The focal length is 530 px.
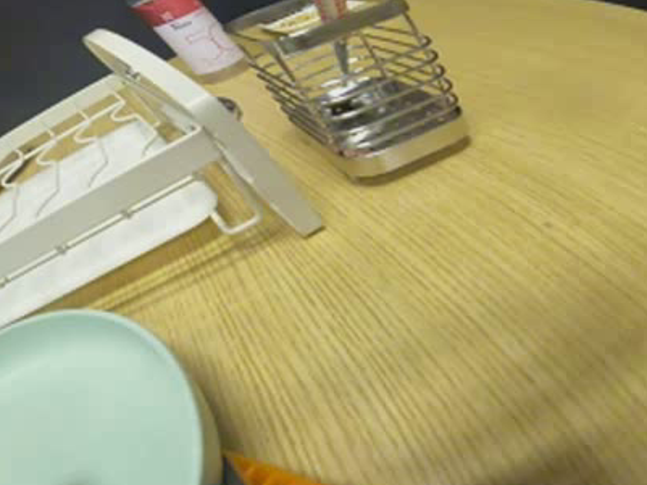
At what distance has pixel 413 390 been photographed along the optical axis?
0.168 meters

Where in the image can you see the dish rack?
[0,240]

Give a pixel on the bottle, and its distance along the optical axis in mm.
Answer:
(176,15), 453 mm

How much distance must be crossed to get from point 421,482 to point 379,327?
0.068 metres

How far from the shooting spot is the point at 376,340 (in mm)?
189

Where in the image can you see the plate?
(63,458)

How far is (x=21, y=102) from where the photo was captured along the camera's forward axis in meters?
0.675

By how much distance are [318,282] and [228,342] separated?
0.046m

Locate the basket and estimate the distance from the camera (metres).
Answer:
(360, 87), 0.256 metres

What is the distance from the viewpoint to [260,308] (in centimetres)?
21.9

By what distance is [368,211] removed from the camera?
0.243 m

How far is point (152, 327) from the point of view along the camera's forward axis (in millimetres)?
231

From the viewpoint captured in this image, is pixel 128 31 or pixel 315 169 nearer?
pixel 315 169

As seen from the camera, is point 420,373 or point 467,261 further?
point 467,261

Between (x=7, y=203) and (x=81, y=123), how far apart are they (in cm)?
12.3

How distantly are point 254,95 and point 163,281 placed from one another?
23.4cm

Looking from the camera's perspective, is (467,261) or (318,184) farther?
(318,184)

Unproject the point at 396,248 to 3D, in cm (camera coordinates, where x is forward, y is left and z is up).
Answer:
(22.0, -3.1, -0.3)

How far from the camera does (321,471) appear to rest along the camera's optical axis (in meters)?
0.153

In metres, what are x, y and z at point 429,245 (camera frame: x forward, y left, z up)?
(0.215, -0.045, -0.001)

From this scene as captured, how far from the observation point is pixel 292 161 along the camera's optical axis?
0.972 feet
